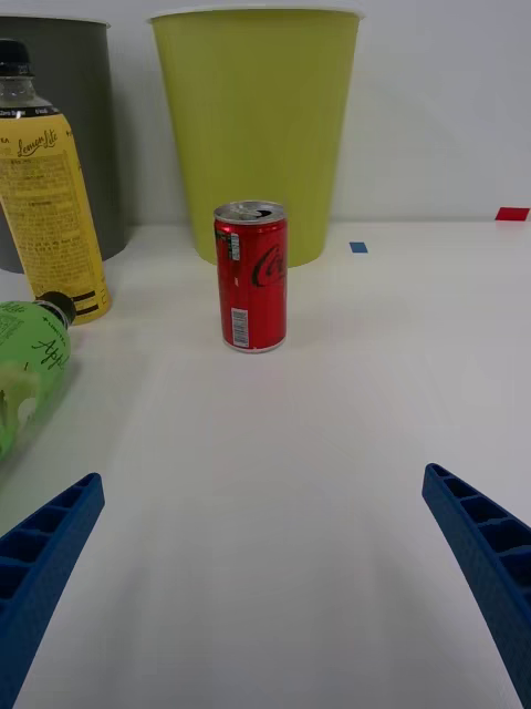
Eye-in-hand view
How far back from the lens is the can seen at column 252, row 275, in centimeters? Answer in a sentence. The can seen at column 252, row 275 lies at roughly 30.1 cm from the camera.
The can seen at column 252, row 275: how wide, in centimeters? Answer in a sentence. For the can seen at column 252, row 275, the width is 4.9 cm.
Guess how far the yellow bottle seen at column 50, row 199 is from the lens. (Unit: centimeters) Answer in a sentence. From the lens, the yellow bottle seen at column 50, row 199 is about 32.6 cm away.
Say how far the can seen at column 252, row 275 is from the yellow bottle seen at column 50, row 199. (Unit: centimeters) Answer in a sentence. The Euclidean distance from the can seen at column 252, row 275 to the yellow bottle seen at column 50, row 199 measures 16.8 cm.
